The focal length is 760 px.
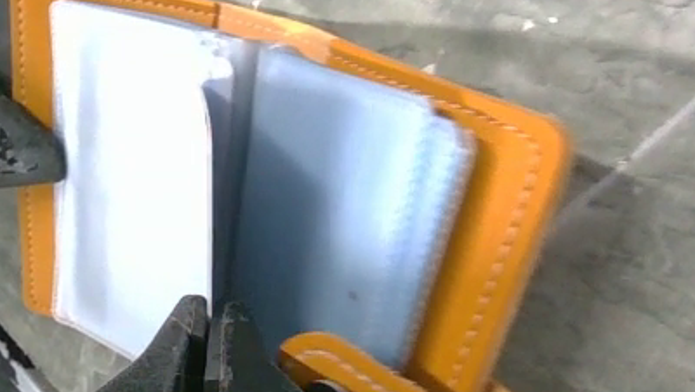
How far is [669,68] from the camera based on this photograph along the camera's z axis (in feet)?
0.411

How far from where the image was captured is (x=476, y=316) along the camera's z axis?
5.14 inches

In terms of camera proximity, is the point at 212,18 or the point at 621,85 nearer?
the point at 621,85

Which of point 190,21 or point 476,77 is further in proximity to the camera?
point 190,21

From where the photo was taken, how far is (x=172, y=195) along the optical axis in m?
0.181

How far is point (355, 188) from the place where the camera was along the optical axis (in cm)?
14.1

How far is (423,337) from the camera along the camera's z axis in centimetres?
13.7

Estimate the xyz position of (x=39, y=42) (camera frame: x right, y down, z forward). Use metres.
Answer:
(-0.081, -0.041, 0.191)

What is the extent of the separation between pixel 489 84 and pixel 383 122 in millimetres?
22

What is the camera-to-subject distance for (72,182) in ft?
0.660

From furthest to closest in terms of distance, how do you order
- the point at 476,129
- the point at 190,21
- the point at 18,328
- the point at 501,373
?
the point at 18,328, the point at 190,21, the point at 501,373, the point at 476,129

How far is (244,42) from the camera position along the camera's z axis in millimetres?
162

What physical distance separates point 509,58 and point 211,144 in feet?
0.215

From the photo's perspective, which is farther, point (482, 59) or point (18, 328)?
point (18, 328)

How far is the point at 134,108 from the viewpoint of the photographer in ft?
0.594

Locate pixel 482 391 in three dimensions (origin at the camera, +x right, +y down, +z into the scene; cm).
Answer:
(2.4, 3.6, 14.2)

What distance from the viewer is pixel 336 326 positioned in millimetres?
149

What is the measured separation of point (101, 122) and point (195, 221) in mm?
38

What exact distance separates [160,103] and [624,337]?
111 mm

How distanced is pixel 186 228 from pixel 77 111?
1.78 inches

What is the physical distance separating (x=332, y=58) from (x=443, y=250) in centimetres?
4.7

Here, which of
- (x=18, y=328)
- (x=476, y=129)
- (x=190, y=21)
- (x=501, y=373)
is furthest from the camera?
(x=18, y=328)

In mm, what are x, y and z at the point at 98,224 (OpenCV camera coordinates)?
(-68, 8, 198)
